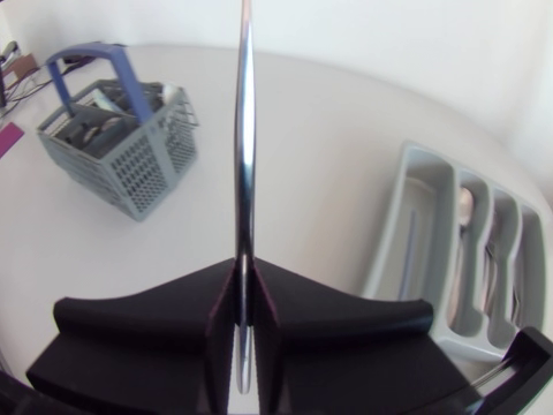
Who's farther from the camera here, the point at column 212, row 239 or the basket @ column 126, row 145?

Looks like the point at column 212, row 239.

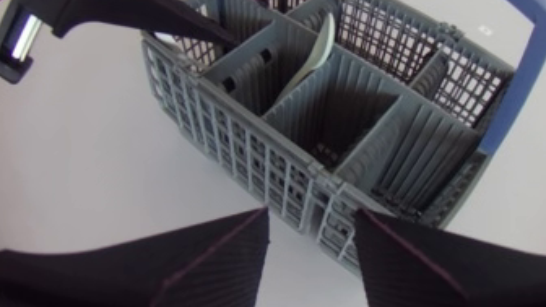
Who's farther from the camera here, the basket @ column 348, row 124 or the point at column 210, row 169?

Looks like the point at column 210, row 169.

